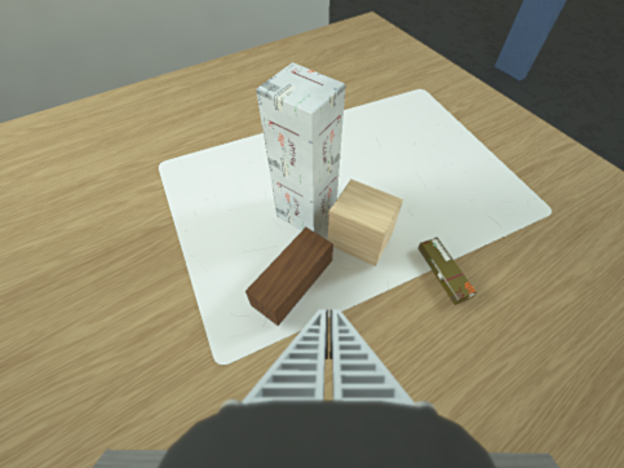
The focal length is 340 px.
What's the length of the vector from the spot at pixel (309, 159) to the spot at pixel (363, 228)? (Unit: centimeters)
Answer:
7.0
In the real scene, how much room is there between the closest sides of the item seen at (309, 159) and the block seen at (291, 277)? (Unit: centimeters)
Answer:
0.9
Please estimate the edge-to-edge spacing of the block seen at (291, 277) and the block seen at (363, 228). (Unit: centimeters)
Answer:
1.2
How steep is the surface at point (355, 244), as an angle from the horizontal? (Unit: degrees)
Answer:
90
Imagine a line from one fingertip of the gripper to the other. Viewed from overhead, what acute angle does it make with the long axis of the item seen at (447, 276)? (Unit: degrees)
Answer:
67
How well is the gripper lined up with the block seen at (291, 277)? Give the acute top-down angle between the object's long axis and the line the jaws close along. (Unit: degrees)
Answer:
55
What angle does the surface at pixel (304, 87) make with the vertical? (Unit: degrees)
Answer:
90
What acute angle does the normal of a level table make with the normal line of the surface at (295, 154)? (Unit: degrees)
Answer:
90
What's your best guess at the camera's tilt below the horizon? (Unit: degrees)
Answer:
56
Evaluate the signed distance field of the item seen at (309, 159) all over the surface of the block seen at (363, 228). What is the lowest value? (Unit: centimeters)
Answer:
1.1
